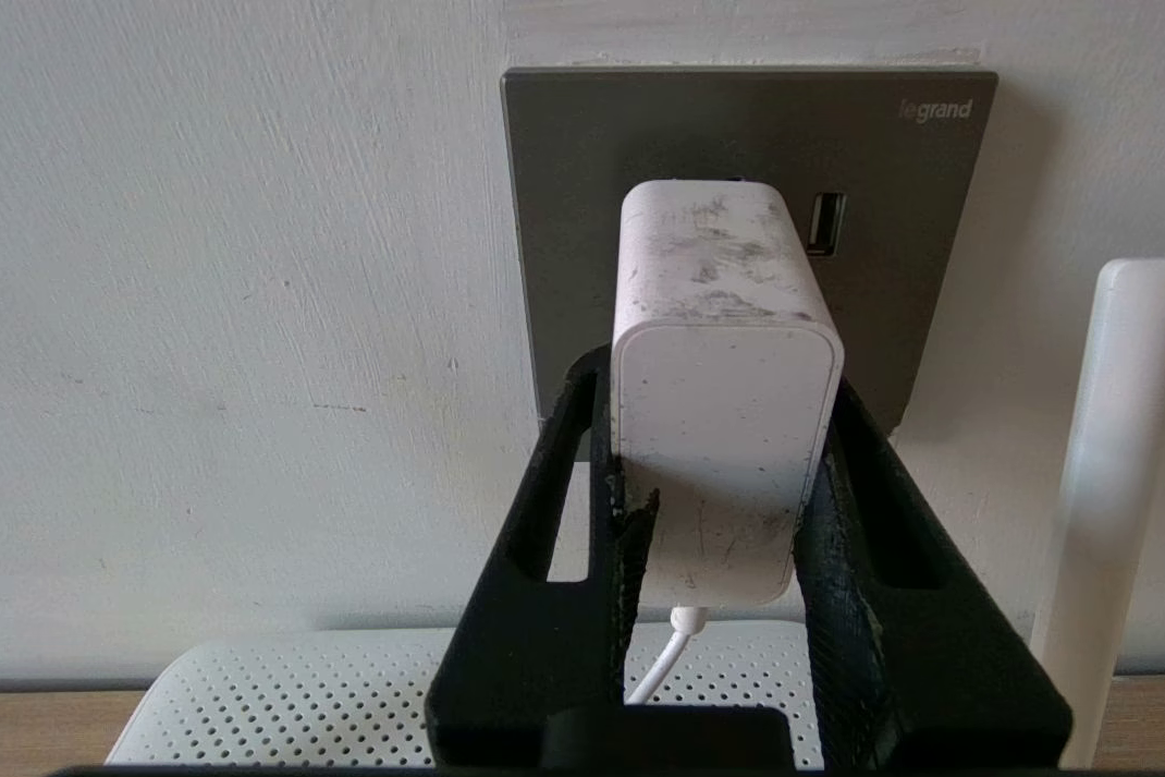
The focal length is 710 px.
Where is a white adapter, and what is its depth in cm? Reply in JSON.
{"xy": [723, 393], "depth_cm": 9.4}
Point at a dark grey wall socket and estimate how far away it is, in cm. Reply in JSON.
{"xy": [598, 165], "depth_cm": 12.9}
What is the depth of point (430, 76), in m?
0.129
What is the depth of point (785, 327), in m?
0.089
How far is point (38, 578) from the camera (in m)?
0.202
